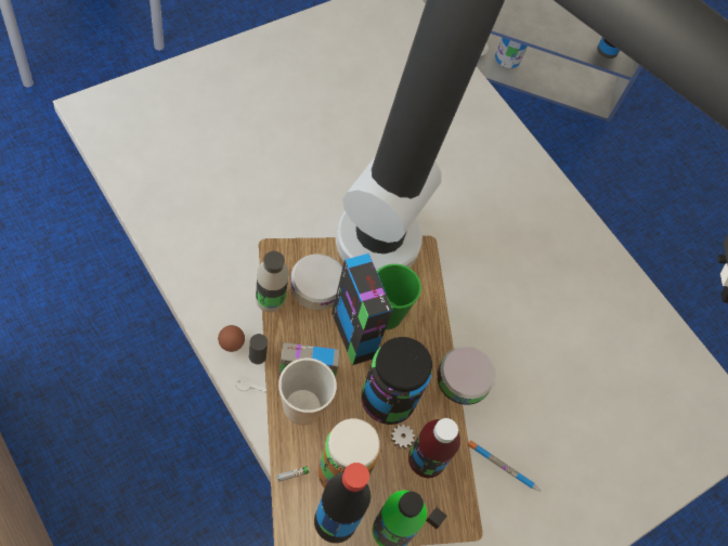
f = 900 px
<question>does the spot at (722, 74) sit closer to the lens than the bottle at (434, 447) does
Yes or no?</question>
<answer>yes</answer>
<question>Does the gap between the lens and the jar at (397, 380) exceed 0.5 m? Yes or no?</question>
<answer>yes</answer>
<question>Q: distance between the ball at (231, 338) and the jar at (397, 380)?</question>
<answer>0.27 m</answer>
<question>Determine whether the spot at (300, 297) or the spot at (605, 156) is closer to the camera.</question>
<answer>the spot at (300, 297)</answer>
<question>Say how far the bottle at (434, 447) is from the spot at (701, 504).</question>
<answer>1.25 m</answer>
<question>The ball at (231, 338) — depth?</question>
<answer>1.32 m</answer>
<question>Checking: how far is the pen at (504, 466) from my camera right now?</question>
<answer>1.31 m</answer>
